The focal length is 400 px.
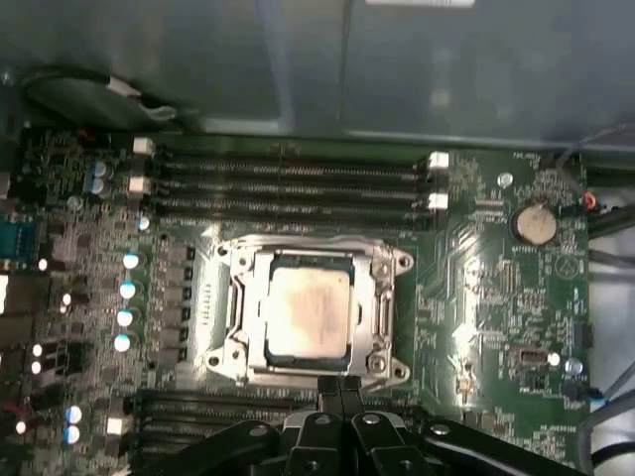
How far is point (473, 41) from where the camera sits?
12.4 cm

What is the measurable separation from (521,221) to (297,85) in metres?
0.130

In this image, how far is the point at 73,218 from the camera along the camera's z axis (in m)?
0.208

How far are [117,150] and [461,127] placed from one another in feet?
0.589

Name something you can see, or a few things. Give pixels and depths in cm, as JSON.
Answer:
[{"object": "silvery cpu cover", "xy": [382, 297], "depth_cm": 19.6}]

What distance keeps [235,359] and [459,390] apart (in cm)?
11.3

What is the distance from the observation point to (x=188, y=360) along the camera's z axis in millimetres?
199

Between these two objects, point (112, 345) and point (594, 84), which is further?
point (112, 345)

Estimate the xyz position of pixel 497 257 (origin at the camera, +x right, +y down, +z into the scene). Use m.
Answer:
(0.095, 0.008, 0.203)

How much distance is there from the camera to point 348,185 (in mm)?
207

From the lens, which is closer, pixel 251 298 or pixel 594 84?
pixel 594 84

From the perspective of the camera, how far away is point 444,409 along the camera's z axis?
196 millimetres

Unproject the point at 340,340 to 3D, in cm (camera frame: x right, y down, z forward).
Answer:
(1.3, 4.8, 19.2)

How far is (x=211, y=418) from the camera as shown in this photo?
0.637ft

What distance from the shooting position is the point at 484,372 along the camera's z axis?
0.647ft

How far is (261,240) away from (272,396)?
7.8cm

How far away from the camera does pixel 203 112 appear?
0.199 meters

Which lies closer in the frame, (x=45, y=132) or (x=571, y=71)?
(x=571, y=71)
